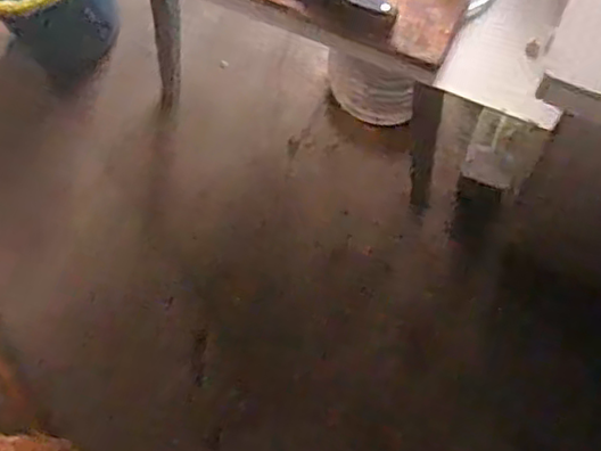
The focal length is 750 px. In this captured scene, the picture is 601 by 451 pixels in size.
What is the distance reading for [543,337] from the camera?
1.347 m

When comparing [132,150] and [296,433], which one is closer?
[296,433]

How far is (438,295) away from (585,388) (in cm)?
31.3

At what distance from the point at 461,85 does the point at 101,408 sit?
1029mm

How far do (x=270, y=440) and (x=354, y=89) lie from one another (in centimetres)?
70.3

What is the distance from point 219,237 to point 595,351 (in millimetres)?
764

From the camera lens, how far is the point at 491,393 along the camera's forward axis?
1.400 meters

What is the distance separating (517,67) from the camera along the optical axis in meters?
0.899

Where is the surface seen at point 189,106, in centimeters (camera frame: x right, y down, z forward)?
(-23.9, -25.9, 163.5)

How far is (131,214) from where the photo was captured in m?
1.635

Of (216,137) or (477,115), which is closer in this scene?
(477,115)

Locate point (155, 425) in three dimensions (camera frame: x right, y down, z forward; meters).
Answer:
(-0.279, 0.384, 1.531)

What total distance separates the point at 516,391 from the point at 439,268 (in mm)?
263

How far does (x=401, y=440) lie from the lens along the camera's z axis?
1.432 meters

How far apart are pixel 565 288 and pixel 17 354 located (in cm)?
106.2

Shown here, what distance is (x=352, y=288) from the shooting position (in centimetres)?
150.6

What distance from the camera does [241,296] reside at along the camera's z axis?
5.141ft

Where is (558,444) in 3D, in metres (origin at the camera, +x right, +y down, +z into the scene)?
(0.448, 0.378, 1.325)

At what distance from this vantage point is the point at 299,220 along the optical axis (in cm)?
156.3

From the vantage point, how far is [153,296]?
1.606 meters

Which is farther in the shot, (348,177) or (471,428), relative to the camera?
(348,177)
